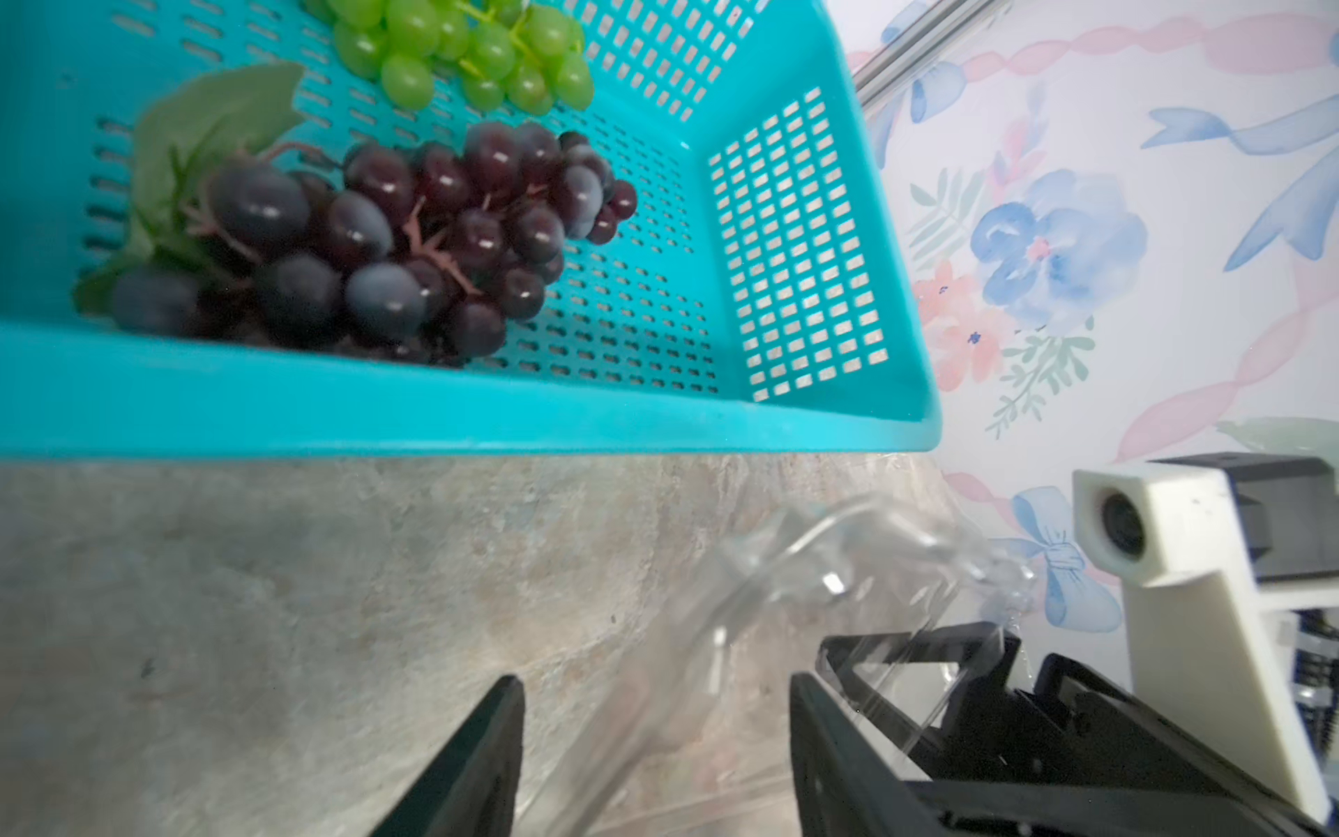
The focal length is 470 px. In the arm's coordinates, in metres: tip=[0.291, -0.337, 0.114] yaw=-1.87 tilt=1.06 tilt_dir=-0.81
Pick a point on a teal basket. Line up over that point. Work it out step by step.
Teal basket: at (722, 333)
Where the gripper would land: (476, 670)
Offset right in the image ≈ 0.127 m
Offset up in the image ≈ 0.177 m
Image right, in the arm's axes = (cos(yaw), sin(yaw)) = (cos(-1.87), sin(-1.87)) = (-0.295, -0.956)
Image up, in the arm's axes = (-sin(yaw), cos(yaw)) = (0.956, -0.295)
Move = offset right * image right + offset up * image up = 0.127 * (-0.295, -0.956) + 0.177 * (0.956, -0.295) = (0.132, -0.174) m
Goal = tip + move = (0.291, -0.337) + (0.132, -0.174) = (0.423, -0.511) m
Distance to move = sqrt(0.132^2 + (-0.174)^2) = 0.218 m
Already lined up (within 0.02 m)? 0.218 >= 0.02, so no
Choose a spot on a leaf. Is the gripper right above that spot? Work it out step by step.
Leaf: at (230, 111)
Where the gripper would land: (476, 670)
Offset right in the image ≈ -0.096 m
Offset up in the image ≈ 0.116 m
Image right, in the arm's axes = (cos(yaw), sin(yaw)) = (cos(-1.87), sin(-1.87)) = (-0.295, -0.956)
Image up, in the arm's axes = (-sin(yaw), cos(yaw)) = (0.956, -0.295)
Move = offset right * image right + offset up * image up = -0.096 * (-0.295, -0.956) + 0.116 * (0.956, -0.295) = (0.139, 0.058) m
Goal = tip + move = (0.291, -0.337) + (0.139, 0.058) = (0.430, -0.279) m
Distance to move = sqrt(0.139^2 + 0.058^2) = 0.151 m
Lined up (within 0.02 m)? 0.151 >= 0.02, so no
